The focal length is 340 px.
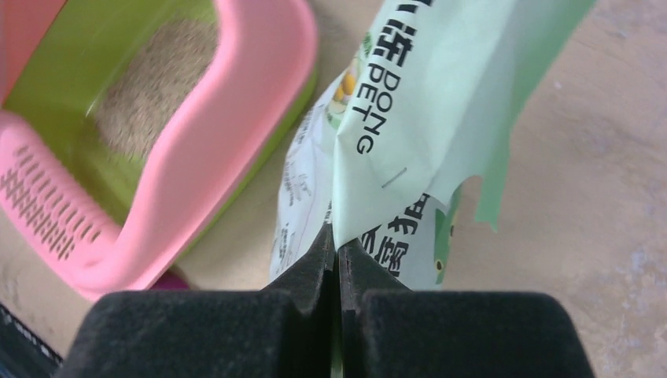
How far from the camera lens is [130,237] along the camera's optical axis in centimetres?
28.5

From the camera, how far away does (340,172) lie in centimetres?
11.9

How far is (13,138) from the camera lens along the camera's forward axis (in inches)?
14.03

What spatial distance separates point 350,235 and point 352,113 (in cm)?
4.3

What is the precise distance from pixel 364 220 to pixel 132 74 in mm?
432

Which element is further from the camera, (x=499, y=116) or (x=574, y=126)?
(x=574, y=126)

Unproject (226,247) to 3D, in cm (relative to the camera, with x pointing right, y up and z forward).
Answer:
(-12.9, -6.0, 39.0)

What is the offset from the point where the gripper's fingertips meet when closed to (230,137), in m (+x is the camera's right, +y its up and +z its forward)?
(-0.086, 0.061, 0.124)

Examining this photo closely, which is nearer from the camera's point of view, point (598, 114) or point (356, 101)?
point (356, 101)

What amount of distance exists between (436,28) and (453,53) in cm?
1.1

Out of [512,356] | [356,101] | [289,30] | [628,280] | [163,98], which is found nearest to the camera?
[512,356]

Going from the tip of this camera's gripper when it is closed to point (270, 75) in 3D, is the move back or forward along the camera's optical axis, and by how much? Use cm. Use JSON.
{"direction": "forward", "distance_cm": 12.1}

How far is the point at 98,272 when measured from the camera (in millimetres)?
304

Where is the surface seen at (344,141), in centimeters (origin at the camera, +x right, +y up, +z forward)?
(0.1, 1.9, 12.0)

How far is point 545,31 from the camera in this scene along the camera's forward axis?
5.20 inches

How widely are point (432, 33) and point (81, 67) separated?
17.71 inches

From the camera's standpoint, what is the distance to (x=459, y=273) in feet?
1.090

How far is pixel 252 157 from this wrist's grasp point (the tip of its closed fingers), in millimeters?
171

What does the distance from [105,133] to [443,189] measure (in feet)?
1.487

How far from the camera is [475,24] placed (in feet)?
0.412

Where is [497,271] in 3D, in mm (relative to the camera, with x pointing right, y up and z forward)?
(150, -73, 324)

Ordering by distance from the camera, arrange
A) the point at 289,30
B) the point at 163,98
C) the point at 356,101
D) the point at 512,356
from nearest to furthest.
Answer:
1. the point at 512,356
2. the point at 356,101
3. the point at 289,30
4. the point at 163,98

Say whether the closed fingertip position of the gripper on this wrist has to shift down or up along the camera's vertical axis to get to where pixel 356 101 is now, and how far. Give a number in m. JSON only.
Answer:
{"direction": "up", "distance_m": 0.048}

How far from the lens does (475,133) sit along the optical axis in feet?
0.429

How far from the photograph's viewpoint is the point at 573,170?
12.34 inches

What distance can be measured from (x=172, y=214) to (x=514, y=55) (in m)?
0.268

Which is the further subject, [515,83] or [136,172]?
[136,172]
